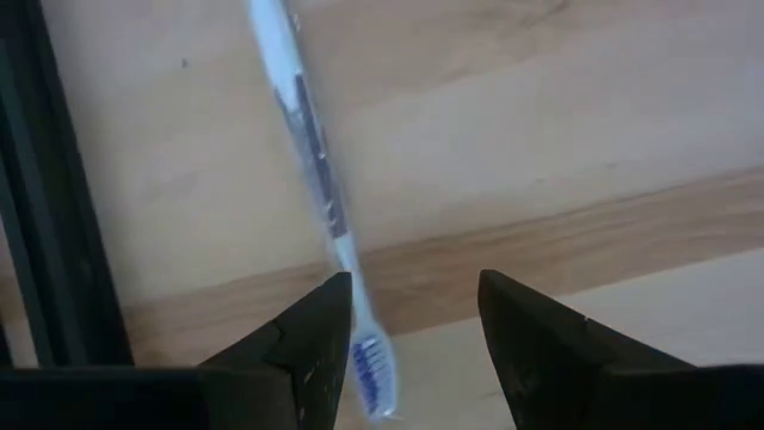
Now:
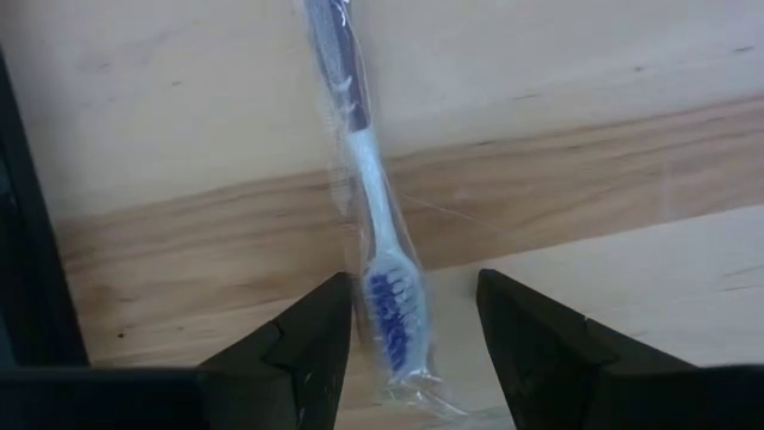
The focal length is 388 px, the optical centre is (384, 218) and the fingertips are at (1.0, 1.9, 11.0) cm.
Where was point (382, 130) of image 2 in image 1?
[356, 235]
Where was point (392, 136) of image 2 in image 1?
[366, 237]
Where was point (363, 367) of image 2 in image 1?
[346, 411]
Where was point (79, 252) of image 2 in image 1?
[139, 328]
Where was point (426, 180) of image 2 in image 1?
[390, 269]
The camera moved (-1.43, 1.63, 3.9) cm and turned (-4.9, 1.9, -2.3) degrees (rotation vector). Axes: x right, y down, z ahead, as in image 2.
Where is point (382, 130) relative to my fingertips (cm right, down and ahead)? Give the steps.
In image 1: (356, 235)
Lens distortion: small
With the camera's turn undone = (356, 235) rotated by (4.9, -1.9, 2.3) degrees = (343, 200)
Shift in y = 200 - 130 = 70 px
Pixels from centre = 200 - 218 = -18 px
Depth = (focal length * move down - pixels from centre * move ahead) / shift = (388 * 1.63 - (-18) * 3.9) / 70 = (632.44 - (-70.2)) / 70 = 702.64 / 70 = 10.0 cm
Right of the camera = (x - centre x) * depth / focal length = (382 - 384) * 10.0 / 388 = -0.1 cm
Down from the camera = (y - centre y) * depth / focal length = (130 - 218) * 10.0 / 388 = -2.3 cm
From the fingertips = (right, down, depth) - fingertips = (-0.1, -2.3, 10.0) - (1.0, 1.9, 11.0) = (-1.1, -4.2, -1.0) cm
If I closed now, would that point be between the fingertips? no
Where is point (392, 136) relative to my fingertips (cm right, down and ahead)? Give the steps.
In image 1: (366, 237)
Lens distortion: small
With the camera's turn undone = (366, 237) rotated by (4.9, -1.9, 2.3) degrees = (353, 203)
Shift in y = 203 - 136 = 67 px
Pixels from centre = 203 - 218 = -15 px
Depth = (focal length * move down - pixels from centre * move ahead) / shift = (388 * 1.63 - (-15) * 3.9) / 67 = (632.44 - (-58.5)) / 67 = 690.94 / 67 = 10.3 cm
Right of the camera = (x - centre x) * depth / focal length = (392 - 384) * 10.3 / 388 = 0.2 cm
Down from the camera = (y - centre y) * depth / focal length = (136 - 218) * 10.3 / 388 = -2.2 cm
From the fingertips = (right, down, depth) - fingertips = (0.2, -2.2, 10.3) - (1.0, 1.9, 11.0) = (-0.8, -4.1, -0.7) cm
If I closed now, would that point be between the fingertips? no
